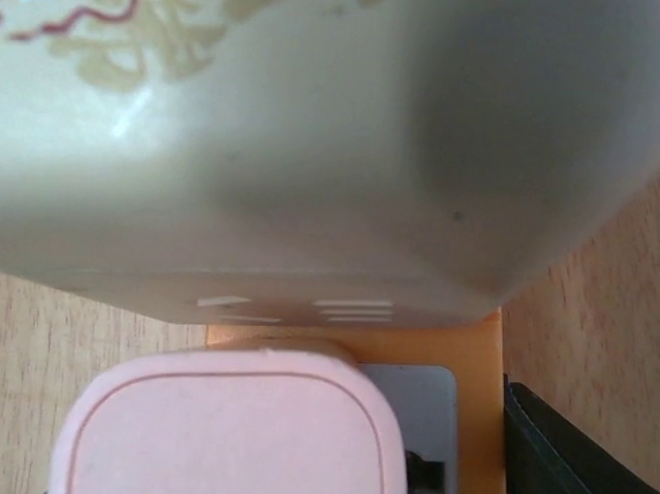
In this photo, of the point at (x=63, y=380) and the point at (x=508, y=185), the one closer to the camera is the point at (x=508, y=185).
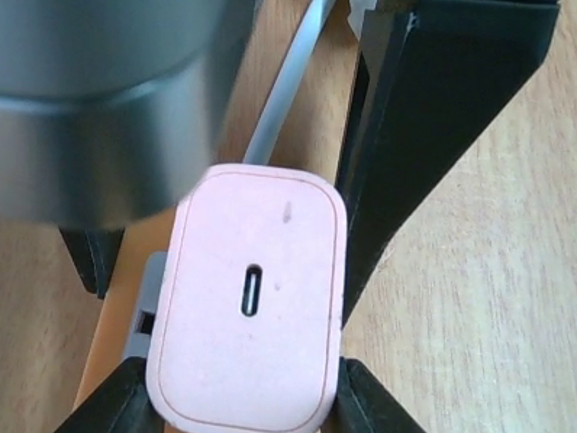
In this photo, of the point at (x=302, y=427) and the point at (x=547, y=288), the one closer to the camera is the point at (x=302, y=427).
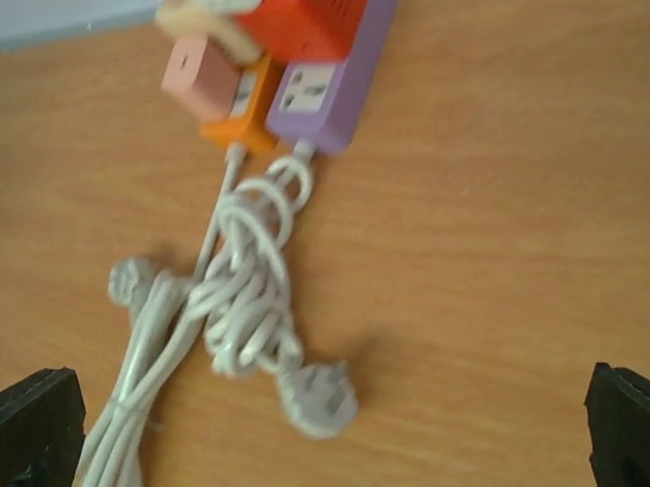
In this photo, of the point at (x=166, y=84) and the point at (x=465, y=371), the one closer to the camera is the point at (x=465, y=371).
